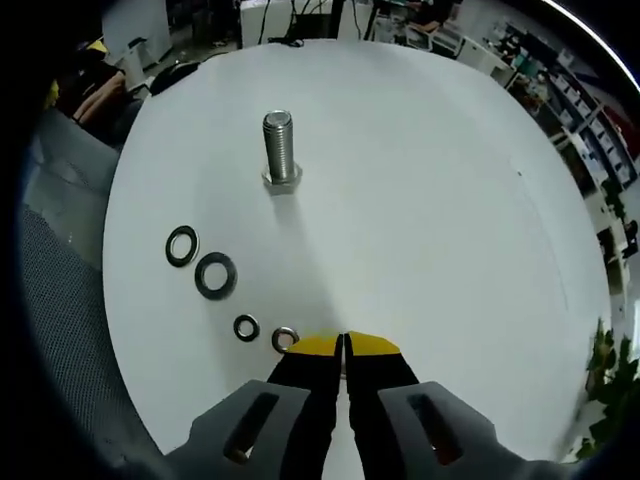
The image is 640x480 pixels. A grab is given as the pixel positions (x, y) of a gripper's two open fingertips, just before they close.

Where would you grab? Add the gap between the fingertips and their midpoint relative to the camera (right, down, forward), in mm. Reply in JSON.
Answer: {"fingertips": [[247, 152], [313, 149]], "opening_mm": 49, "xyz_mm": [-39, -64, 141]}

